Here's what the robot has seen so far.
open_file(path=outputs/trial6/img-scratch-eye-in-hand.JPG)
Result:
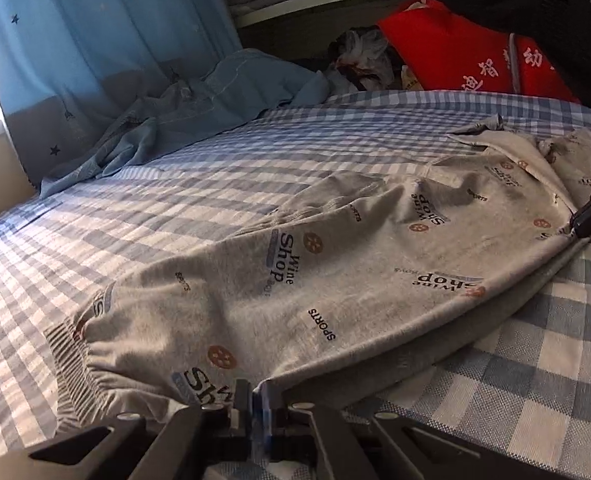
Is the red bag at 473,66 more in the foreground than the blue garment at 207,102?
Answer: Yes.
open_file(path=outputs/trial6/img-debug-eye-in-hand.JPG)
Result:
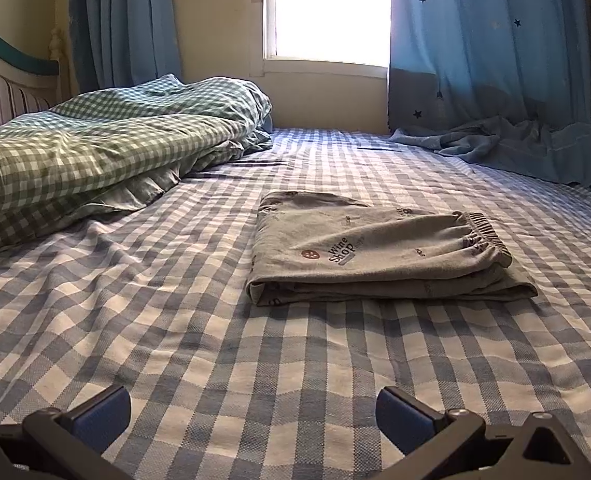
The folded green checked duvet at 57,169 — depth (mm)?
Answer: Approximately 418 millimeters.
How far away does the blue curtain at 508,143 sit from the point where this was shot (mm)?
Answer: Approximately 1230 millimeters.
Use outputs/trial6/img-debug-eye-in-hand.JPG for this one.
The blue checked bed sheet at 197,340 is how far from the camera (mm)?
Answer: Approximately 261 millimeters.
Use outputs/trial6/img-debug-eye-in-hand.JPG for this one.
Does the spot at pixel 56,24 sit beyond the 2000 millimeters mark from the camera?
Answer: No.
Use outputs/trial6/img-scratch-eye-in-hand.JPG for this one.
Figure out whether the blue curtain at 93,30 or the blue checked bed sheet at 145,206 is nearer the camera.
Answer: The blue checked bed sheet.
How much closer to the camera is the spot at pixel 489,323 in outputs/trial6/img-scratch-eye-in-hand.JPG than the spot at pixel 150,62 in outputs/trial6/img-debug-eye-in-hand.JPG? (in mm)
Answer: 1082 millimeters.
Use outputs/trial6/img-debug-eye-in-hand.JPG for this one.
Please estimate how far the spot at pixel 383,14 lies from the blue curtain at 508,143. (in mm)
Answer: Approximately 708 millimeters.
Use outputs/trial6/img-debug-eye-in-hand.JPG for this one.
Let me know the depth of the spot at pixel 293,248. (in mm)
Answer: Approximately 359 millimeters.
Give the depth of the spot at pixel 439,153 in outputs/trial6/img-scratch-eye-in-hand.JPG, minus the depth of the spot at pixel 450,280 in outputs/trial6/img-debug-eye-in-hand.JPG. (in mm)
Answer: 197 millimeters.
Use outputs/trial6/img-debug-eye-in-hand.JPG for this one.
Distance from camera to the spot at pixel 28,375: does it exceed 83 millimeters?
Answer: Yes.
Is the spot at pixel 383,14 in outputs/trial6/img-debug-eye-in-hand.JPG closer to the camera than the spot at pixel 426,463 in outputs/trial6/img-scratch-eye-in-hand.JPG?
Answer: No.
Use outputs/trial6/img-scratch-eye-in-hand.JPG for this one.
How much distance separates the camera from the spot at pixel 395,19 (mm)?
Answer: Approximately 792 millimeters.
